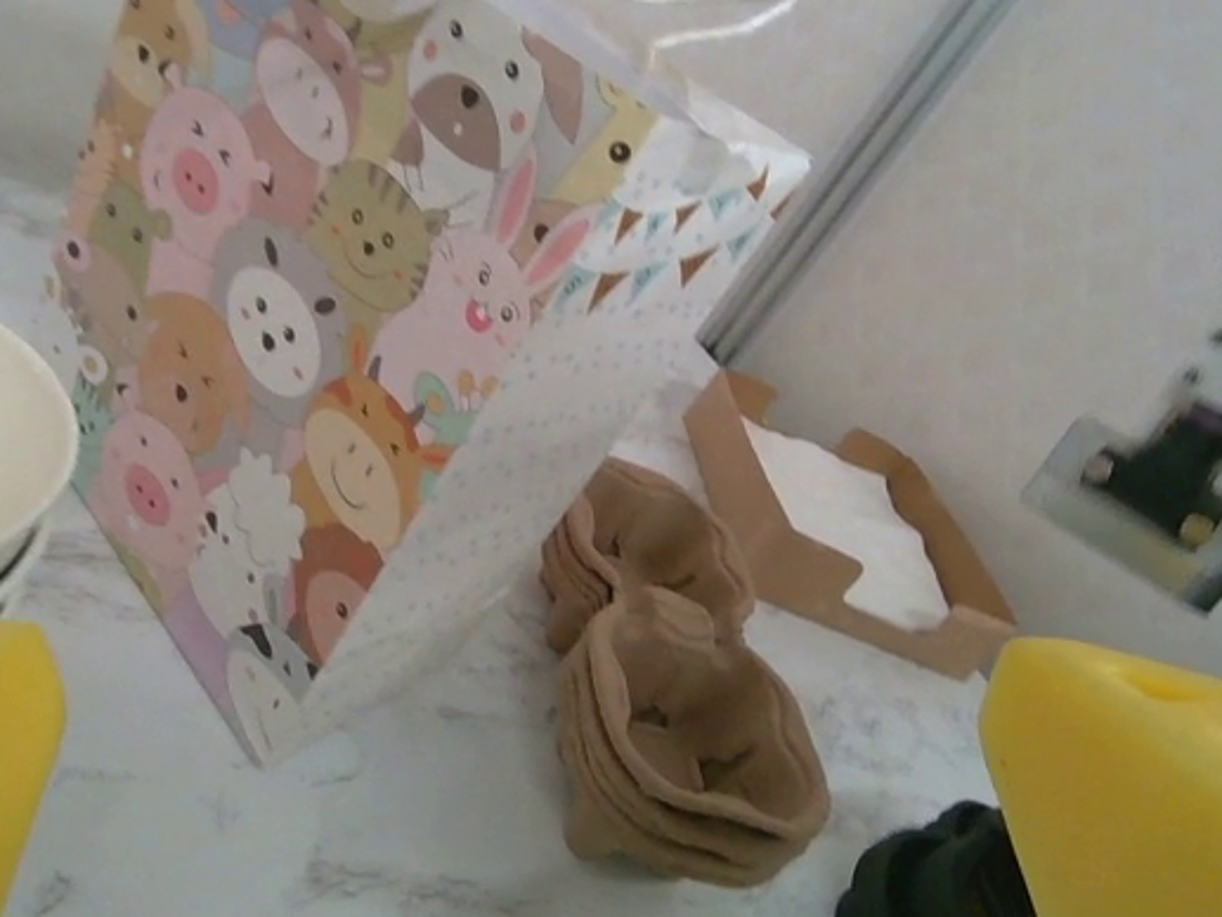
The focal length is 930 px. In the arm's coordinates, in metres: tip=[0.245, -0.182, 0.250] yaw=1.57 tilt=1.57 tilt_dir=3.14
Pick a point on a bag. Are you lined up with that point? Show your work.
Bag: pixel (405, 223)
Where the gripper would land if lowered vertically: below the picture
Offset right in the picture: about -0.022 m
Offset up in the picture: about 0.189 m
Picture right, in the arm's axes = (cos(yaw), sin(yaw)) = (cos(1.57), sin(1.57)) = (0.001, 1.000)
Picture up, in the arm's axes = (-sin(yaw), cos(yaw)) = (-1.000, 0.001)
Move = offset right * picture right + offset up * picture up = -0.022 * (0.001, 1.000) + 0.189 * (-1.000, 0.001) = (-0.189, -0.022) m
Target = tip + move = (0.245, -0.182) + (-0.189, -0.022) = (0.056, -0.204) m
Distance to move = sqrt((-0.189)^2 + (-0.022)^2) = 0.190 m
Lined up (within 0.02 m)? 0.190 >= 0.02, so no
